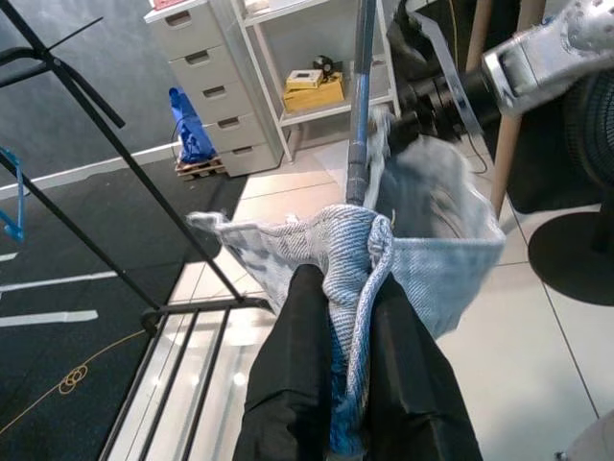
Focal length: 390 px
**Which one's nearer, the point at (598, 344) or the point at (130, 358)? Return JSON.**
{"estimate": "point at (598, 344)"}

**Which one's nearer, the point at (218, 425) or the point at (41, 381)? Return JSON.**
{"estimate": "point at (218, 425)"}

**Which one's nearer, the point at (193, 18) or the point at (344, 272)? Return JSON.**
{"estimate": "point at (344, 272)"}

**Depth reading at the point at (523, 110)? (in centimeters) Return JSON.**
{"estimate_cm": 38.6}

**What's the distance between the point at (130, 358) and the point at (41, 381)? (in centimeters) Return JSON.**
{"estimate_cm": 30.4}

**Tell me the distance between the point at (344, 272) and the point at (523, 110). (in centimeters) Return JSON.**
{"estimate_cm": 39.0}

